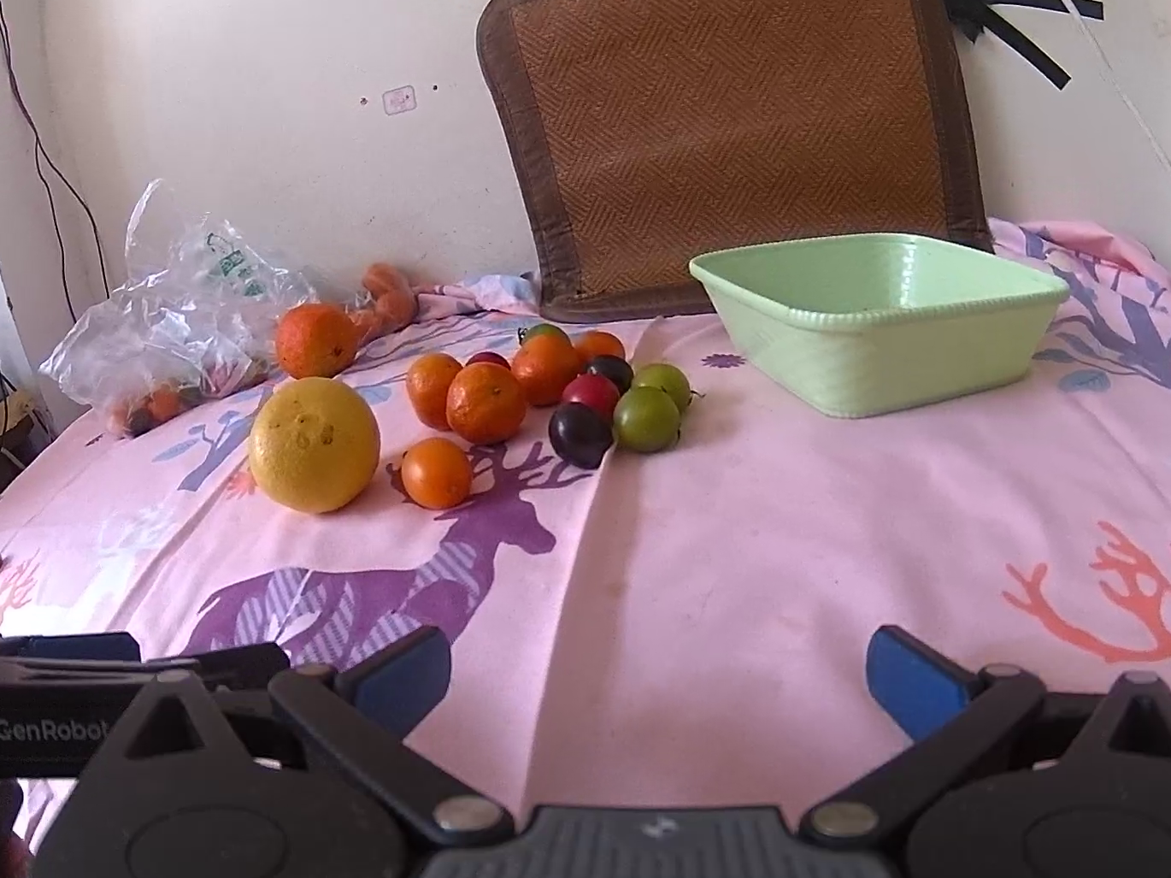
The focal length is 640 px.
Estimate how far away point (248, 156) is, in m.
0.513
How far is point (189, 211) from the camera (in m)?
0.443
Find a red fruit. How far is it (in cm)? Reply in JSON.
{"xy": [586, 388], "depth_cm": 29.2}
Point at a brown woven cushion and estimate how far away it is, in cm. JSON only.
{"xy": [691, 91], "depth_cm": 44.6}
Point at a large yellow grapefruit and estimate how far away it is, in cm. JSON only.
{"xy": [316, 435], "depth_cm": 24.8}
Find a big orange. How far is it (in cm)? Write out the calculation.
Pixel: (487, 408)
Edge pixels: (486, 362), (486, 444)
Span in pixels = 444 - 362 = 82 px
Real span ≈ 3.9 cm
Depth = focal length * real span / span in pixels = 640 * 3.9 / 82 = 30.4 cm
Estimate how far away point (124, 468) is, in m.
0.370
